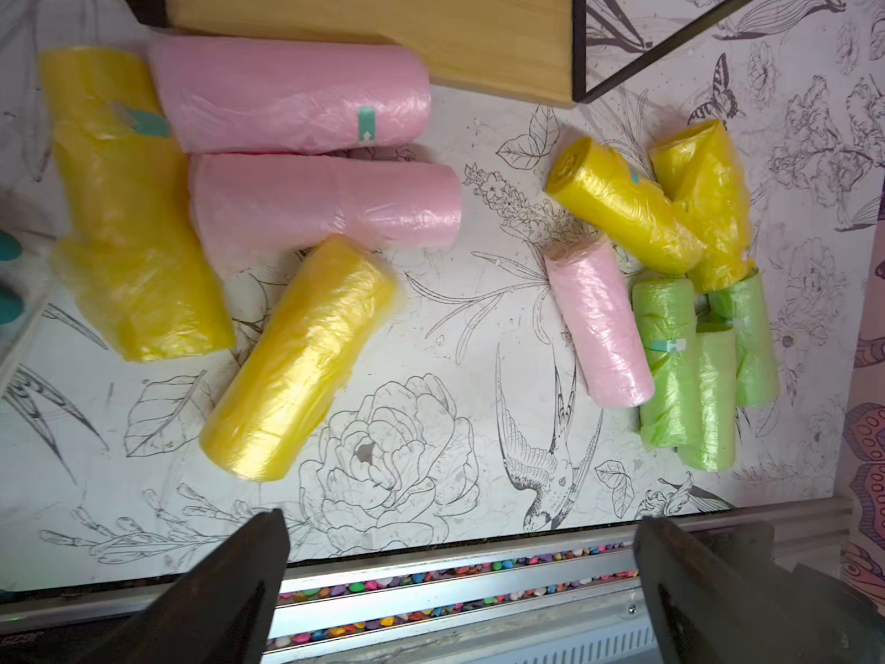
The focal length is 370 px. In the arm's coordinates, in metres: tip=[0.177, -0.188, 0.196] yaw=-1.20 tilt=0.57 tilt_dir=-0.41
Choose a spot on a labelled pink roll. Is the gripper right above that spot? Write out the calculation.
Labelled pink roll: pixel (250, 95)
Going straight down, the gripper lands at: (355, 382)
Error right in the picture ~ -0.054 m
Error up in the picture ~ 0.155 m
Picture right, in the arm's axes = (cos(yaw), sin(yaw)) = (cos(-1.20), sin(-1.20)) = (0.362, -0.932)
Picture up, in the arm's axes = (-sin(yaw), cos(yaw)) = (0.932, 0.362)
Move = error right * picture right + error up * picture up = -0.054 * (0.362, -0.932) + 0.155 * (0.932, 0.362) = (0.125, 0.106) m
Goal = tip + move = (0.177, -0.188) + (0.125, 0.106) = (0.302, -0.082) m
Distance to move = sqrt(0.125**2 + 0.106**2) = 0.164 m
Lined up (within 0.02 m)? 0.164 >= 0.02, so no
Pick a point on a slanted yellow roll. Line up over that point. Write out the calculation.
Slanted yellow roll: pixel (697, 162)
Going straight down, the gripper lands at: (355, 382)
Error right in the picture ~ 0.276 m
Error up in the picture ~ 0.161 m
Picture right, in the arm's axes = (cos(yaw), sin(yaw)) = (cos(-1.20), sin(-1.20)) = (0.362, -0.932)
Picture up, in the arm's axes = (-sin(yaw), cos(yaw)) = (0.932, 0.362)
Move = error right * picture right + error up * picture up = 0.276 * (0.362, -0.932) + 0.161 * (0.932, 0.362) = (0.250, -0.199) m
Goal = tip + move = (0.177, -0.188) + (0.250, -0.199) = (0.427, -0.387) m
Distance to move = sqrt(0.250**2 + (-0.199)**2) = 0.320 m
Lined up before moving (within 0.02 m)? 0.320 >= 0.02, so no
